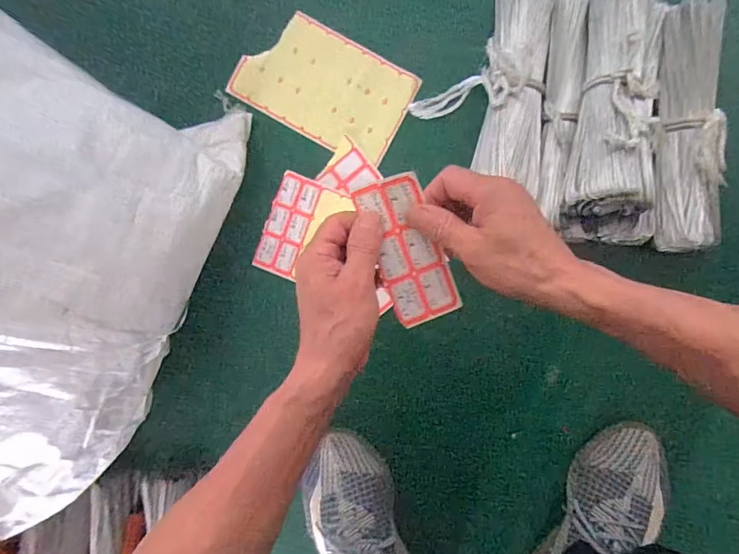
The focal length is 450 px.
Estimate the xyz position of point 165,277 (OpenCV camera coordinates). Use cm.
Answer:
(-18.9, 0.0, 44.3)

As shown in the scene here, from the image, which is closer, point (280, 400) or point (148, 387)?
point (280, 400)

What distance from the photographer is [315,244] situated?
33.5cm

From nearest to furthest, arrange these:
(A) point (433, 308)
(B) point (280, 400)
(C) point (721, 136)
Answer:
(B) point (280, 400) < (A) point (433, 308) < (C) point (721, 136)

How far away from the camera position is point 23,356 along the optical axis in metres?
0.394

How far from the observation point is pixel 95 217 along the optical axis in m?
0.410

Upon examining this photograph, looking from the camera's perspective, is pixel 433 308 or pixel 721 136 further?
pixel 721 136

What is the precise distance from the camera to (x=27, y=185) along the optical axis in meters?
0.389

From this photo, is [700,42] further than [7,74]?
Yes

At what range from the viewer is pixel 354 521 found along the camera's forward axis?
49.7 cm

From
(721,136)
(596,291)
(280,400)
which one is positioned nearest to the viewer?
(596,291)

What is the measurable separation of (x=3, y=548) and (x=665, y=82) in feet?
3.053

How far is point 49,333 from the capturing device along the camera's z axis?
0.397 m

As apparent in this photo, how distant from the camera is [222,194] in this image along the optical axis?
46.8 cm

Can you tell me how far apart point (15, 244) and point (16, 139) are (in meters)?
0.085

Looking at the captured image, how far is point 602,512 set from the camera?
0.461 meters

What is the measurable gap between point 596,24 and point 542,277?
31.1cm

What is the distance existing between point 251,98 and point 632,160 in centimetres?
41.6

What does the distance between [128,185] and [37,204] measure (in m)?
0.066

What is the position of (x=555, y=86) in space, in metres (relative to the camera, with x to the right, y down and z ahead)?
(0.199, -0.203, 0.459)

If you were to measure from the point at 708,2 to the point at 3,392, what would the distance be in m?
0.733

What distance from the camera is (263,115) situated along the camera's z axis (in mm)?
537

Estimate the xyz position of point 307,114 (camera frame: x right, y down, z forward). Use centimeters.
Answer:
(-7.0, -19.0, 53.3)
